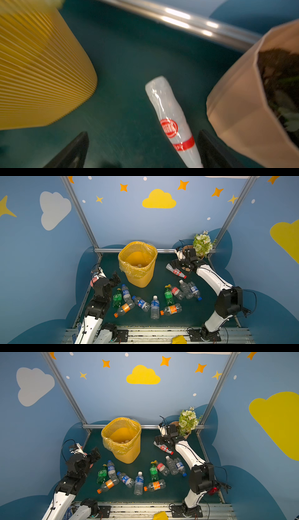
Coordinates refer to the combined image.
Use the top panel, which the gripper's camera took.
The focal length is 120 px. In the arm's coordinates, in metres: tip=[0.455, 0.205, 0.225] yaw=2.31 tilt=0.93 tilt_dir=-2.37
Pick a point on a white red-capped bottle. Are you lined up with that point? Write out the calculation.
White red-capped bottle: pixel (169, 117)
Going straight down, the gripper lands at: (142, 133)
Error right in the image ≈ 0.057 m
Error up in the image ≈ 0.030 m
Image right, in the arm's axes = (cos(yaw), sin(yaw)) = (cos(2.31), sin(2.31)) = (-0.674, 0.739)
Image up, in the arm's axes = (-sin(yaw), cos(yaw)) = (-0.739, -0.674)
Move = error right × image right + error up × image up = 0.057 × (-0.674, 0.739) + 0.030 × (-0.739, -0.674) = (-0.061, 0.022) m
New position = tip + move = (0.455, 0.205) + (-0.061, 0.022) = (0.394, 0.227) m
Distance to move = √((-0.061)² + 0.022²) = 0.065 m
Lined up (within 0.02 m)? 0.065 ≥ 0.02, so no
